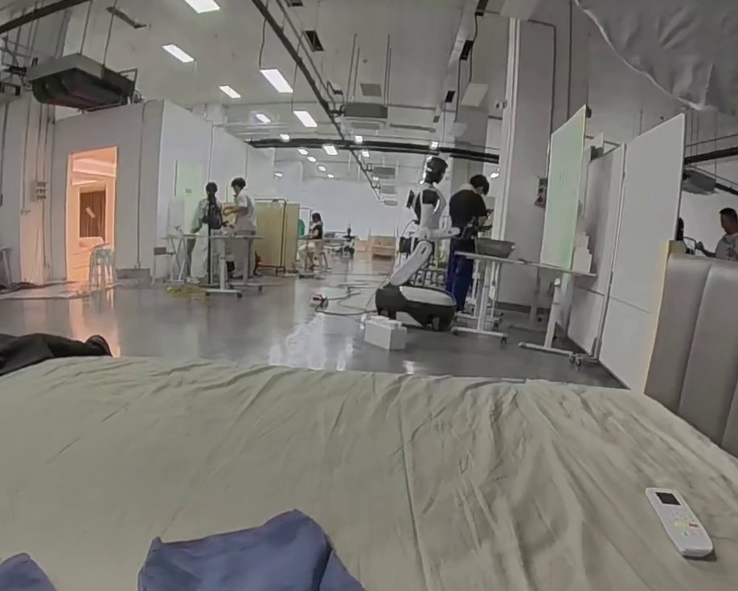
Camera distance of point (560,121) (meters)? 5.59 m.
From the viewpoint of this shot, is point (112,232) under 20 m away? Yes.
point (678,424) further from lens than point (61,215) No.
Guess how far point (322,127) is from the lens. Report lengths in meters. 7.58 m.
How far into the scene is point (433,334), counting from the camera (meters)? 3.89 m.
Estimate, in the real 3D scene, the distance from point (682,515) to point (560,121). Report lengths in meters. 6.17 m.
